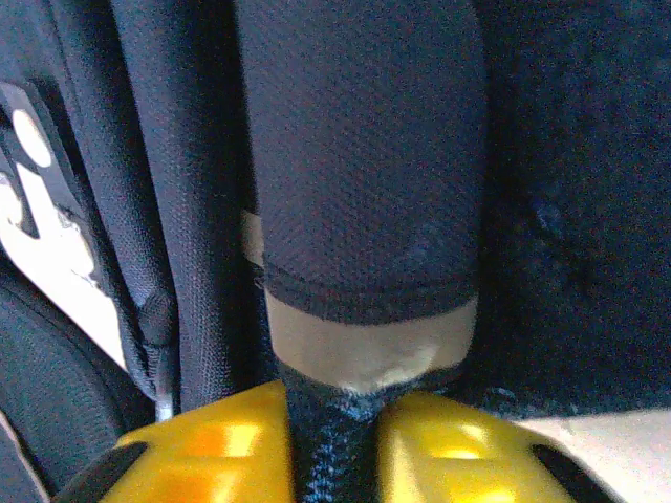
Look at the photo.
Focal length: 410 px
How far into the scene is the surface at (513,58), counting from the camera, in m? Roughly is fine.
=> about 0.07 meters
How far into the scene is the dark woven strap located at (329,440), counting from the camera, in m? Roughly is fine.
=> about 0.07 meters
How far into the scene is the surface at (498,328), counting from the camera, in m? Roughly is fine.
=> about 0.08 meters
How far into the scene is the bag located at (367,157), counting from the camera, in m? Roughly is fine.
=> about 0.06 meters
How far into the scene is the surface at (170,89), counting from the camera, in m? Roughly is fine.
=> about 0.07 meters
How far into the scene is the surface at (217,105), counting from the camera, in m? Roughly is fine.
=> about 0.08 meters
